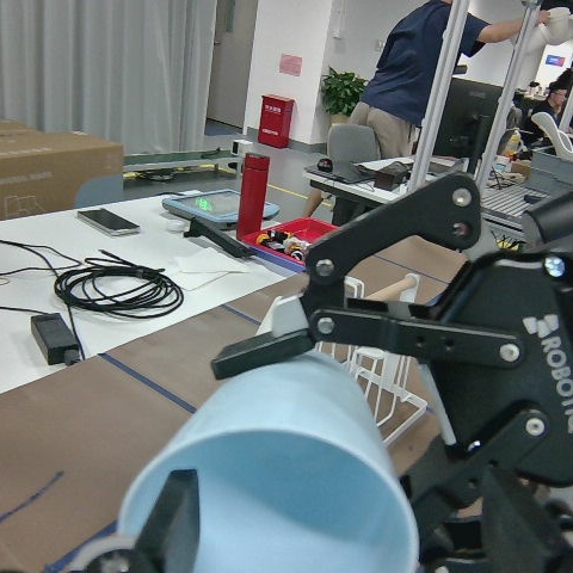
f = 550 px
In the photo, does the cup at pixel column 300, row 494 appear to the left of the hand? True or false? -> true
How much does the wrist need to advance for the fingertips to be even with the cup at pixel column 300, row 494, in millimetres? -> ~20 mm
